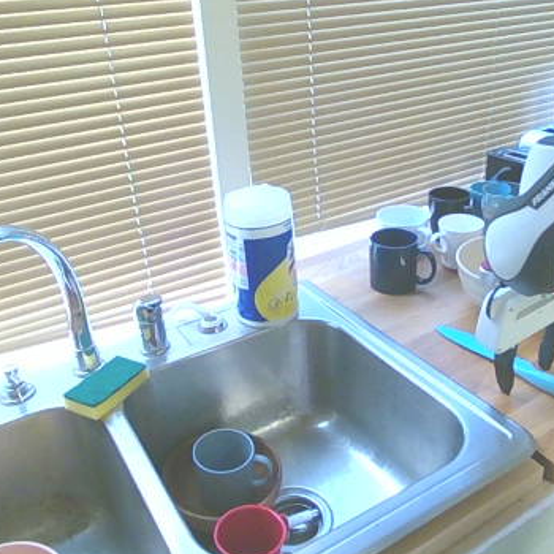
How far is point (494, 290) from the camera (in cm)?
73.7
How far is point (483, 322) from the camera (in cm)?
76.0
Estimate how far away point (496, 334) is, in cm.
74.8
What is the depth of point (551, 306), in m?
0.796
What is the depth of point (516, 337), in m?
0.774
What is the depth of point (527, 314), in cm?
77.1
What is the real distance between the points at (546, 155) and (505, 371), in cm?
29.2
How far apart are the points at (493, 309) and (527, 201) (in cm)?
19.1
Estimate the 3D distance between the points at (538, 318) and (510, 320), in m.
0.062
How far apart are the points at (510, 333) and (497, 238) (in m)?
0.181
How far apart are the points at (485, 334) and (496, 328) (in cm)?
2.0
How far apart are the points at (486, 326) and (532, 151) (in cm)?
21.4
